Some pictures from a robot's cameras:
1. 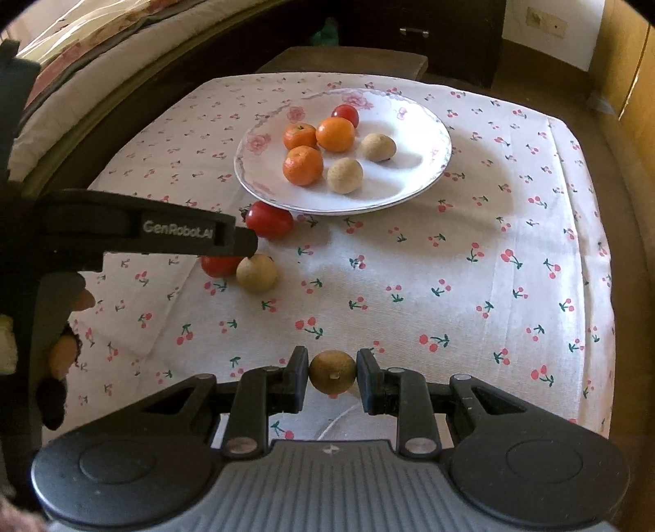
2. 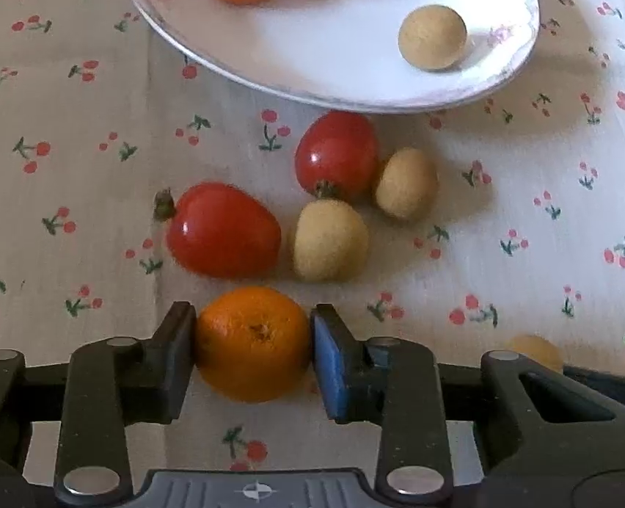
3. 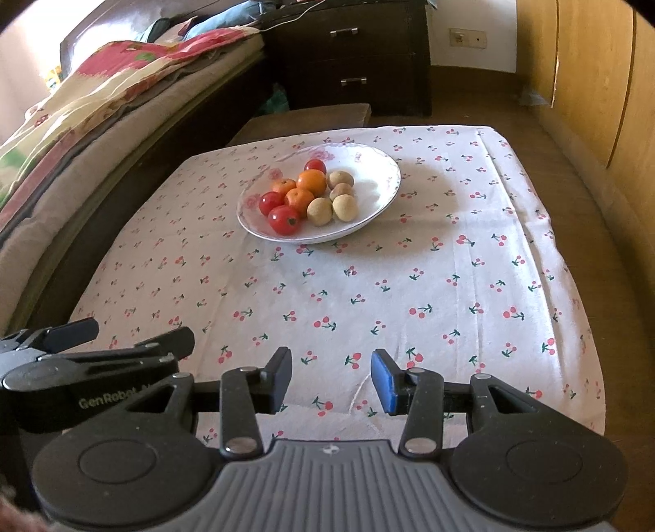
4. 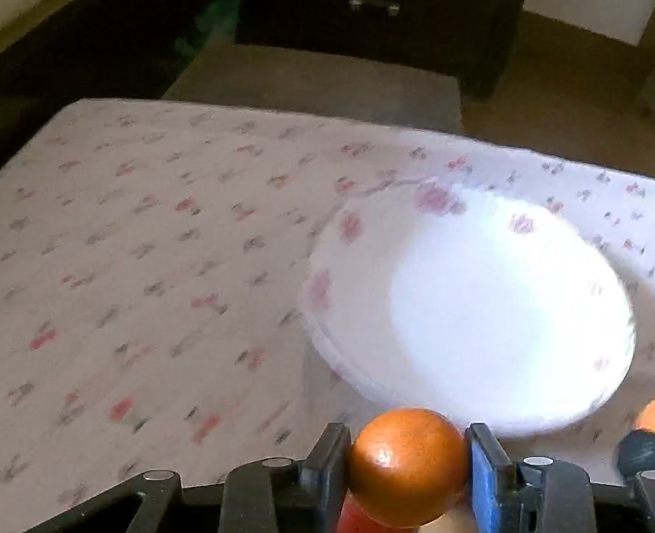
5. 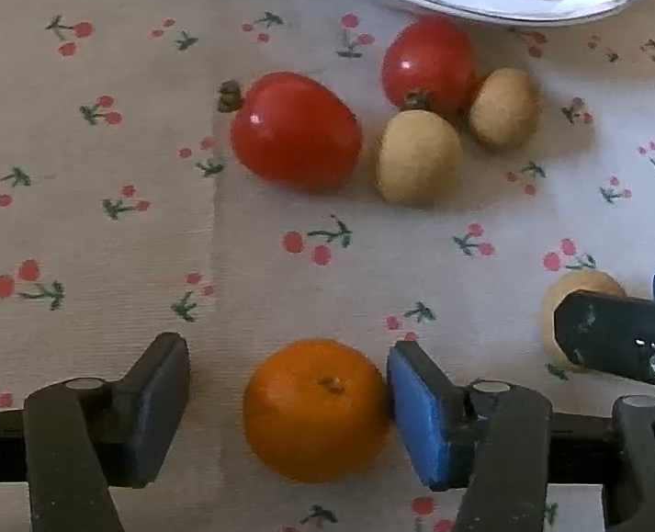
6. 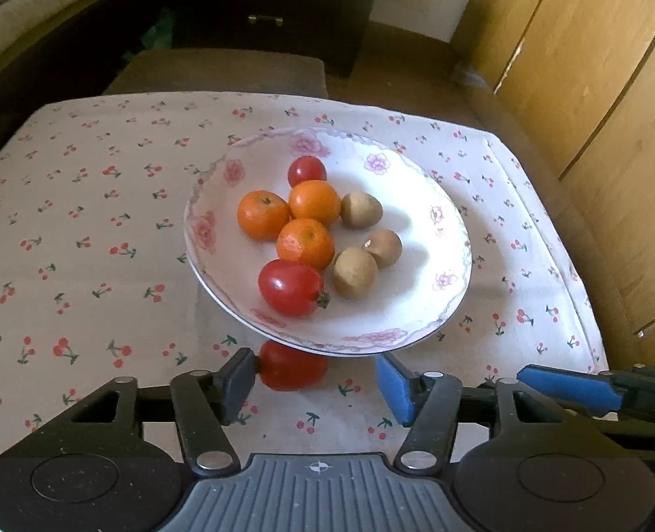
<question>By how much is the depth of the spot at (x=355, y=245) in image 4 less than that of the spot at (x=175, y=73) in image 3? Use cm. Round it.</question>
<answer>20</answer>
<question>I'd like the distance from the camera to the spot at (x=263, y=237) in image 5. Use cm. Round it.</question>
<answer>19</answer>
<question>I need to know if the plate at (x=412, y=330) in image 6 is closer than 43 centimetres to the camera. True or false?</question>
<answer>true</answer>
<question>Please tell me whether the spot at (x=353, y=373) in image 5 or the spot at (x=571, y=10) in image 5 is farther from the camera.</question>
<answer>spot at (x=571, y=10) in image 5</answer>
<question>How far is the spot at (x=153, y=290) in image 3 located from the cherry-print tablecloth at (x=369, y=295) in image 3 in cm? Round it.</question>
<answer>25</answer>
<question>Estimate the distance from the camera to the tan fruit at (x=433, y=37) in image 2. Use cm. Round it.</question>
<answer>20</answer>
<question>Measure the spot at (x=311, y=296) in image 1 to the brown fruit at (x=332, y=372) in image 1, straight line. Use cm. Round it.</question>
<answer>8</answer>
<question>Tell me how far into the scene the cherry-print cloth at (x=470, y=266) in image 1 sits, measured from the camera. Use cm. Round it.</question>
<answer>20</answer>
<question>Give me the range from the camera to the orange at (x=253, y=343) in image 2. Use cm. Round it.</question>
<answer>14</answer>
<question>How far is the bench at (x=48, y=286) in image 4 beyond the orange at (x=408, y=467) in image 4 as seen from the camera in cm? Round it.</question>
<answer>16</answer>
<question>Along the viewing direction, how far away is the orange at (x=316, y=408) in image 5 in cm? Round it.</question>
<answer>14</answer>
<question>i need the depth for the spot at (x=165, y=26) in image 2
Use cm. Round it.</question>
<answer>18</answer>
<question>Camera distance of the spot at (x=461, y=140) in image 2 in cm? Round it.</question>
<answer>22</answer>
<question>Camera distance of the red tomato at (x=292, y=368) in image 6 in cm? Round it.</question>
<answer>16</answer>
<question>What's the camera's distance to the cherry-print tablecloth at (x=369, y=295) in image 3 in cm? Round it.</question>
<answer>26</answer>
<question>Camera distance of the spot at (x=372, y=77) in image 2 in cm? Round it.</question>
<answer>21</answer>
